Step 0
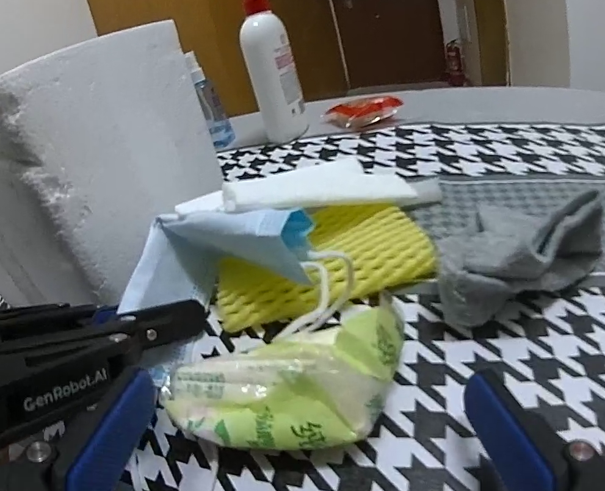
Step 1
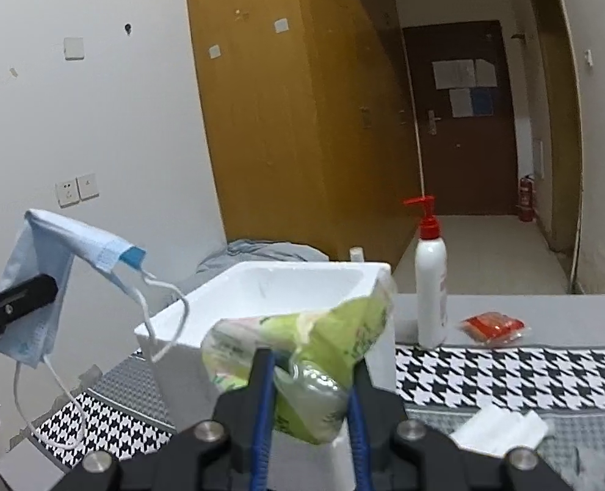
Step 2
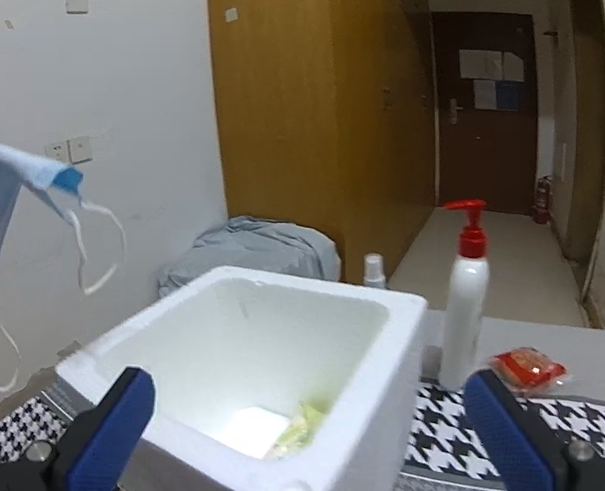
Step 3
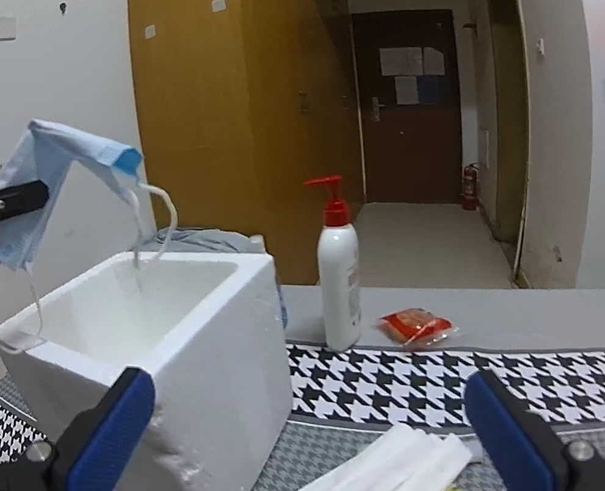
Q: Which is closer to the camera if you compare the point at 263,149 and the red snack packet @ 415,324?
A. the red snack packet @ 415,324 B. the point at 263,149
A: A
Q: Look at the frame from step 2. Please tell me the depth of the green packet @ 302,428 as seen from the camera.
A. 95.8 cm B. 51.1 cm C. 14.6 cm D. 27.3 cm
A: D
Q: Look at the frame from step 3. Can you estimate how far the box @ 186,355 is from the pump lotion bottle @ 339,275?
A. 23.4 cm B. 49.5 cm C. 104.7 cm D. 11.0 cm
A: A
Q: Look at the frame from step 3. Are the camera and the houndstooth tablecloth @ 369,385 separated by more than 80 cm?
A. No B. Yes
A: A
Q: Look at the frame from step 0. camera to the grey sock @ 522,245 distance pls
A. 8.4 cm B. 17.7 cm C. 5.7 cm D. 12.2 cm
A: D
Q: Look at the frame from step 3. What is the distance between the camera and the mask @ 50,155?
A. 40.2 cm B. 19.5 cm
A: B
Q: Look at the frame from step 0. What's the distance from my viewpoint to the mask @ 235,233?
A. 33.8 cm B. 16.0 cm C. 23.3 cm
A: B
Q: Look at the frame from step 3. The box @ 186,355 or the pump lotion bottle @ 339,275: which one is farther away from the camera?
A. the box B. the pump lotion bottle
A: B
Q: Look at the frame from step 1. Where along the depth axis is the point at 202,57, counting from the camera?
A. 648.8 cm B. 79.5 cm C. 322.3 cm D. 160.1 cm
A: D
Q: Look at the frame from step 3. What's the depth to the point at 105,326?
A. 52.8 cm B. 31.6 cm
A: B
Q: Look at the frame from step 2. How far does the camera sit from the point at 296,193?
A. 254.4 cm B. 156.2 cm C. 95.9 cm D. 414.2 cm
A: B
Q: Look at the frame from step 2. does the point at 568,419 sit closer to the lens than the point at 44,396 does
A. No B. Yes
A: B
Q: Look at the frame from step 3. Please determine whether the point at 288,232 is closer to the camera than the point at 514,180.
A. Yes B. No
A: A
